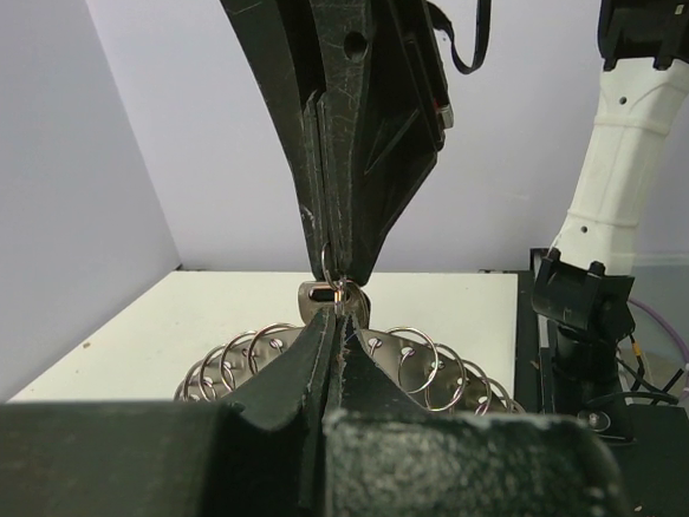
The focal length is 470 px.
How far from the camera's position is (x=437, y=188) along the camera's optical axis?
78.5 cm

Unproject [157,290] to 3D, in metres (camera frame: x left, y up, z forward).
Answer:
(0.372, -0.065, 0.927)

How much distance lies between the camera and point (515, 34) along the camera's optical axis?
0.647m

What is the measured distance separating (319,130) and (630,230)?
1.264 feet

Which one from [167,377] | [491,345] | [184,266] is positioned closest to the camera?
[491,345]

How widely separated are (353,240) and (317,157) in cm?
3.2

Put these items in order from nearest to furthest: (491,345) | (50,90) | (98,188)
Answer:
(491,345) < (50,90) < (98,188)

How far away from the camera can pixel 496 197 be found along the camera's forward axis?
29.97 inches

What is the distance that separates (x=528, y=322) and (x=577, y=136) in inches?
11.32

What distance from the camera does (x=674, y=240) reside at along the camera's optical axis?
0.700 meters

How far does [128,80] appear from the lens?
2.881ft

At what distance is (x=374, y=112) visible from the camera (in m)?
0.169

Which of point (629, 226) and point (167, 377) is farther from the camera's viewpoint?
point (167, 377)

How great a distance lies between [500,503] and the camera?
0.029 metres

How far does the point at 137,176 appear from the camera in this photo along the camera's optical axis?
3.066 feet

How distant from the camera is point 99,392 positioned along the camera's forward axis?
0.657 metres

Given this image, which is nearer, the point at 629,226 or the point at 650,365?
the point at 629,226

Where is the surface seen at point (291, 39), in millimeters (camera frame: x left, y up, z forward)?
(18, 75, 160)

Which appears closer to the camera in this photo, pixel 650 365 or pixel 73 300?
pixel 650 365

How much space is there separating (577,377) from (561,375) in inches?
0.70

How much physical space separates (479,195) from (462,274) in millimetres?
134

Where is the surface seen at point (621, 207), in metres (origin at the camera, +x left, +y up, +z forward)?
(-0.254, 0.047, 0.421)

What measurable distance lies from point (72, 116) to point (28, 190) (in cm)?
15.9
